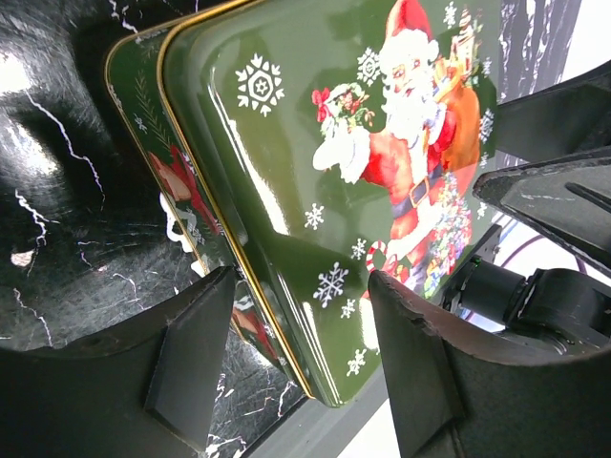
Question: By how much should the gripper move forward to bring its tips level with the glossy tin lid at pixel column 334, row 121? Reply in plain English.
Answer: About 21 millimeters.

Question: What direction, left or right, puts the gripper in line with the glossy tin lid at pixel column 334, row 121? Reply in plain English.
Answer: I'm going with right.

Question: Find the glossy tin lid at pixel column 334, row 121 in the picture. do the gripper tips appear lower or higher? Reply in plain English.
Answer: In the picture, the gripper tips appear lower than the glossy tin lid at pixel column 334, row 121.

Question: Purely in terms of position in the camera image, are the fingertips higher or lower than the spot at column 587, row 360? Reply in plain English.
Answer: In the camera image, the fingertips appear higher than the spot at column 587, row 360.

